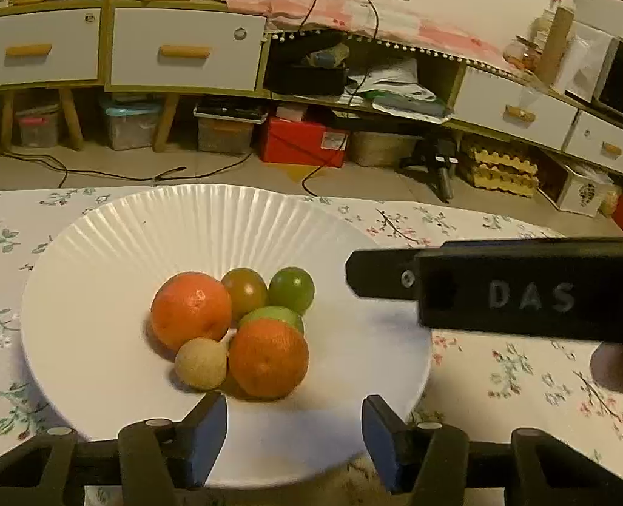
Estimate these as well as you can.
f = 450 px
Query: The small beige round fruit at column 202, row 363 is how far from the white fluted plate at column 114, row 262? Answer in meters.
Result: approx 0.092m
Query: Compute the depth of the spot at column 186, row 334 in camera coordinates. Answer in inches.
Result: The depth is 8.2in.
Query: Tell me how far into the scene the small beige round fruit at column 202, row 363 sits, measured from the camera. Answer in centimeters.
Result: Looks like 19.5cm.
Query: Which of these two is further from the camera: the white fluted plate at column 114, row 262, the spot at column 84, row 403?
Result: That's the white fluted plate at column 114, row 262.
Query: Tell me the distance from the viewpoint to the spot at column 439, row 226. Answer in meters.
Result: Roughly 0.395m from the viewpoint.
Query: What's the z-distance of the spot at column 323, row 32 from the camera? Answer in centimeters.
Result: I'd say 100.8cm.
